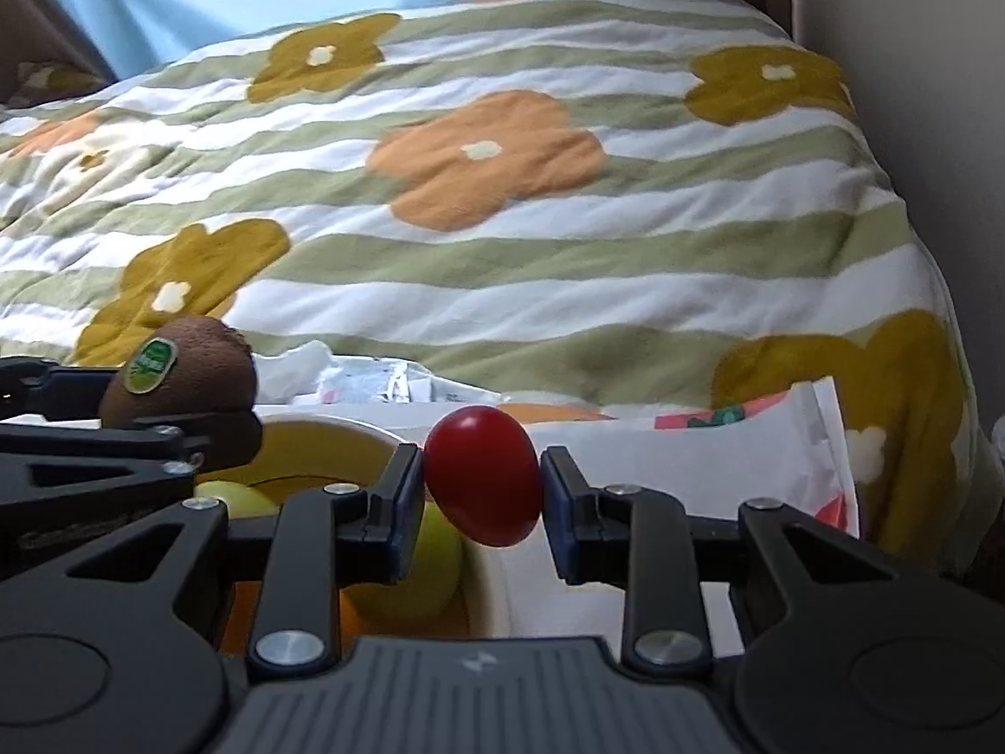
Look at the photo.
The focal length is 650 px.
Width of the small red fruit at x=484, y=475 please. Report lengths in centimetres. 2.4 centimetres
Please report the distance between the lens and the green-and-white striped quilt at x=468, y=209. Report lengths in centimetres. 71.5 centimetres
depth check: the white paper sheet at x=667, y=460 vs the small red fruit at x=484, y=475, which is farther The white paper sheet
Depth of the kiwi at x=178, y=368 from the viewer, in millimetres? 189 millimetres
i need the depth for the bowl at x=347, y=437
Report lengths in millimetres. 277 millimetres
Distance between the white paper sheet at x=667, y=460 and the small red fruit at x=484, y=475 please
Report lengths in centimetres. 17.2 centimetres
